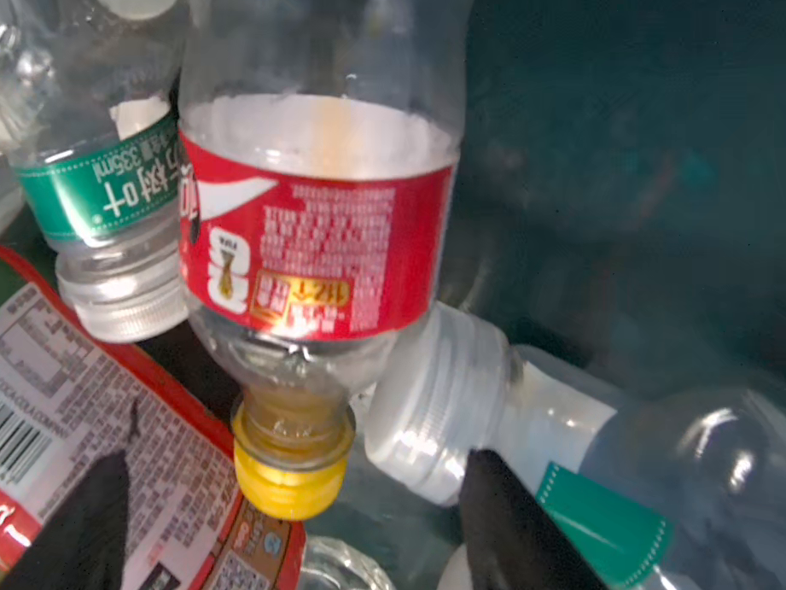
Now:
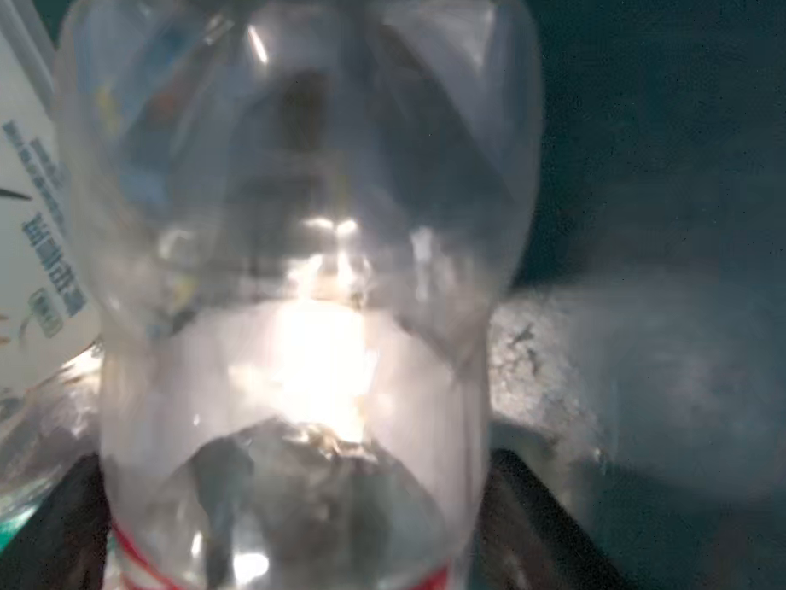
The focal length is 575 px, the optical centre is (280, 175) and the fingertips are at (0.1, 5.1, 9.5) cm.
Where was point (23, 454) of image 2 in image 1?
[110, 81]
